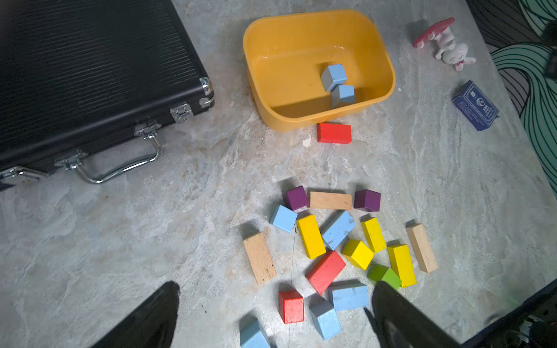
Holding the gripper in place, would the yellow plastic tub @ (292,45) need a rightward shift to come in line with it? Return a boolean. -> false
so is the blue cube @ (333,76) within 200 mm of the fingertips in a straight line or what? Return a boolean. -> false
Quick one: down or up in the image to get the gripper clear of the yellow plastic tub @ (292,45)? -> down
